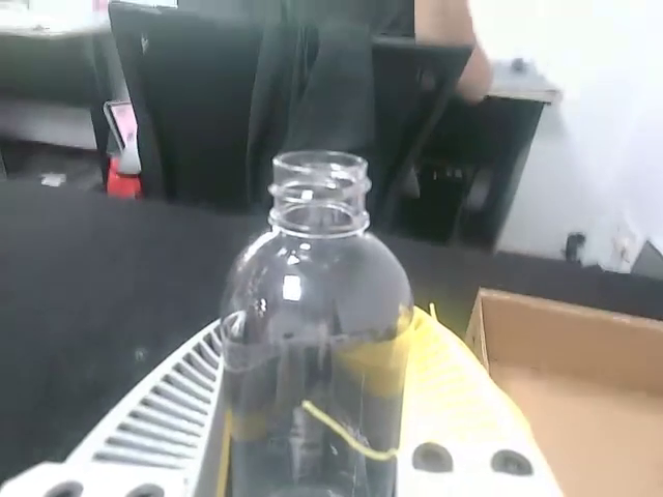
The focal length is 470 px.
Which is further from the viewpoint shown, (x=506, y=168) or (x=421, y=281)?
(x=506, y=168)

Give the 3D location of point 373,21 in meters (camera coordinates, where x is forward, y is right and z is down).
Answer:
(0.625, 0.071, -0.292)

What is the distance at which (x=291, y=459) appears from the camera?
9.4 cm

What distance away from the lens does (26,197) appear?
49.2 cm

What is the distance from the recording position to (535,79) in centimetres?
175.2

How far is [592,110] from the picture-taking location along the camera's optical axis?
1.59 m

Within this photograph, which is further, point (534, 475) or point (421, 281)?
point (421, 281)

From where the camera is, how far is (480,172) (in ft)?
5.96

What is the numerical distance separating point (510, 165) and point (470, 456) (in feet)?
6.12

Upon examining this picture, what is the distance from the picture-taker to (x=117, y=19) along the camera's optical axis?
60.7 cm

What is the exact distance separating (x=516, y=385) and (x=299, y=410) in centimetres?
25.8

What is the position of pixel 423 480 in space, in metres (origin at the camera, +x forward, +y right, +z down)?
(0.072, 0.016, 0.036)

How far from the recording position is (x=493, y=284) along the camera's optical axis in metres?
0.41

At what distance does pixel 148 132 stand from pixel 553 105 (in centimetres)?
150.0

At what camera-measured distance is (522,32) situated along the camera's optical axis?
1.82m

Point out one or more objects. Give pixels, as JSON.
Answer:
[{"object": "clear plastic bottle", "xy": [315, 310]}]

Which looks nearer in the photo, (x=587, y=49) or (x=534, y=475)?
(x=534, y=475)

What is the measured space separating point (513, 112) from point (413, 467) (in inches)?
71.22
